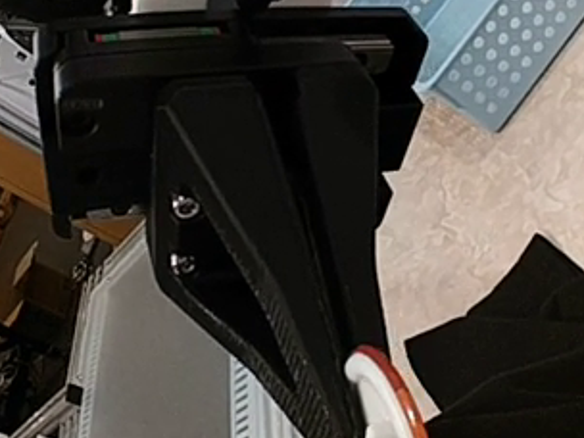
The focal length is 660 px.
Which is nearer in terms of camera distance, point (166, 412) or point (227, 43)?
point (227, 43)

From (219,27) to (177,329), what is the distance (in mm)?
639

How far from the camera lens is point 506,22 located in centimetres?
43.6

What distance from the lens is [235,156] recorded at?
129mm

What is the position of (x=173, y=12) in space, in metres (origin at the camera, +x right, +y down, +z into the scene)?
(-0.029, -0.048, 0.148)

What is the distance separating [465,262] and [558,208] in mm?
80

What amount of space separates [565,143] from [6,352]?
12.311ft

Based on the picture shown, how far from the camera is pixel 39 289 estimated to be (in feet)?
12.247

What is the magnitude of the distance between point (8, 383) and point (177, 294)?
12.201 feet

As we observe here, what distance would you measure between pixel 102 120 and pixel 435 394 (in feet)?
1.028

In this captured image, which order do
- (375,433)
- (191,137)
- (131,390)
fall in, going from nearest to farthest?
1. (375,433)
2. (191,137)
3. (131,390)

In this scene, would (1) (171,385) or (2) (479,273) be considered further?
(1) (171,385)

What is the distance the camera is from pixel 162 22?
146mm

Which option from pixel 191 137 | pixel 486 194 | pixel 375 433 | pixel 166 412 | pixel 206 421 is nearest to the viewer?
pixel 375 433

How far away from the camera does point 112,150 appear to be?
0.146m

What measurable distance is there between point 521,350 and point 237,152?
28.3 cm

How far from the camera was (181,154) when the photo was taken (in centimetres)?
13.2

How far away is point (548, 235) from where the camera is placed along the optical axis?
1.326ft

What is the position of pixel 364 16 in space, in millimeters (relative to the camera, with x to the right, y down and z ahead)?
(18, -52, 163)

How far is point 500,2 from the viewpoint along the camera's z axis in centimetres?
42.7

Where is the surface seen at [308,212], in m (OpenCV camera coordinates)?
(0.003, -0.001, 0.133)

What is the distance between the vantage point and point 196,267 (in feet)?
0.525

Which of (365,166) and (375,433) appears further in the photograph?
(365,166)
